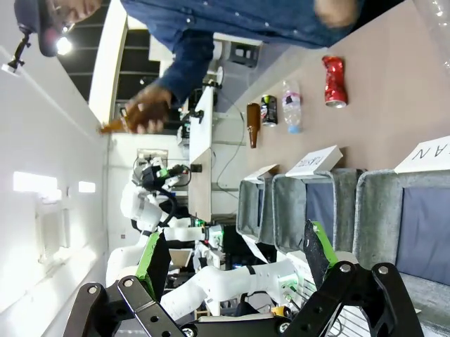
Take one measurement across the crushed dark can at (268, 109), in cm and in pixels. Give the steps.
Real size ≈ 11.8 cm
Edge pixels: (268, 95), (268, 126)
Apparent size = 126 - 95 = 31 px
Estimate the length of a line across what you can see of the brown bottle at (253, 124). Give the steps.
Real size ≈ 19.1 cm
Edge pixels: (253, 103), (253, 147)
Apparent size = 147 - 103 = 44 px
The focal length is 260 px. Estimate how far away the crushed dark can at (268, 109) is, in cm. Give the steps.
Depth = focal length · real size / apparent size = 260 · 11.8 / 31 = 99.0 cm
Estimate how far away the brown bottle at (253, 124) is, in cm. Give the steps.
Depth = focal length · real size / apparent size = 260 · 19.1 / 44 = 112.9 cm
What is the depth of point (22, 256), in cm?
169.1
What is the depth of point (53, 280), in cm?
221.3
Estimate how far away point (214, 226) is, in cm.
209.5
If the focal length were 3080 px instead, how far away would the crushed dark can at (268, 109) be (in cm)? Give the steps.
Depth = focal length · real size / apparent size = 3080 · 11.8 / 31 = 1172.4 cm
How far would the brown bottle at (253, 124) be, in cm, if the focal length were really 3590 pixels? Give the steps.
Depth = focal length · real size / apparent size = 3590 · 19.1 / 44 = 1558.4 cm
